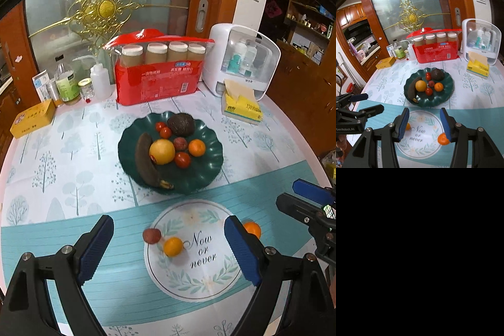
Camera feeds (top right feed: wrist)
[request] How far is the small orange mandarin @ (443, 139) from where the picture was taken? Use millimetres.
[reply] 194 millimetres or so.
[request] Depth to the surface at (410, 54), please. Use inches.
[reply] The surface at (410, 54) sits about 23.4 inches away.
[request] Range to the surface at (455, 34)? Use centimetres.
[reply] I'd estimate 36.1 centimetres.
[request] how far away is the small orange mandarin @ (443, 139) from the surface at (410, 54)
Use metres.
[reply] That's roughly 0.588 metres.
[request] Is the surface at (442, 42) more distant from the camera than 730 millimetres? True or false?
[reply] False
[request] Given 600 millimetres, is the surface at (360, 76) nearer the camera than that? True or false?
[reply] False
